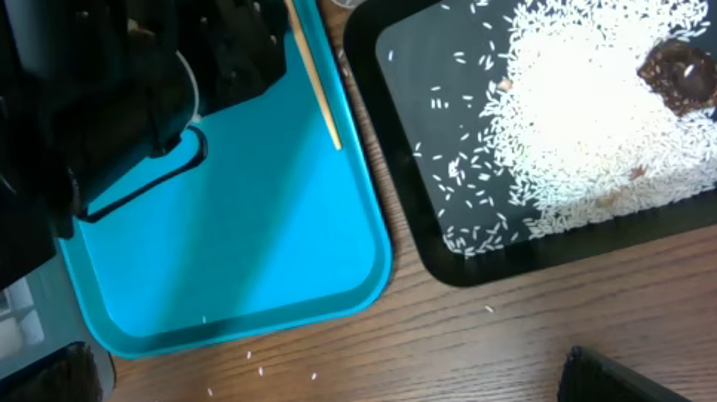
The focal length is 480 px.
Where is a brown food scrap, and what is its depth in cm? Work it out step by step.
Position in the image: (682, 74)
Opposite edges: (658, 46), (711, 105)
Size in the image = sqrt((711 - 658)^2 + (105 - 46)^2) = 79 px
True size: about 4.3 cm
Depth = focal length * true size / size in the image = 480 * 4.3 / 79 = 26.1 cm
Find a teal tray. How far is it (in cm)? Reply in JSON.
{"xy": [244, 254], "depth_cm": 39.0}
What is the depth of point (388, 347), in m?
0.358
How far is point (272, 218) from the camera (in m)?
0.377
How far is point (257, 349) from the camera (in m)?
0.400
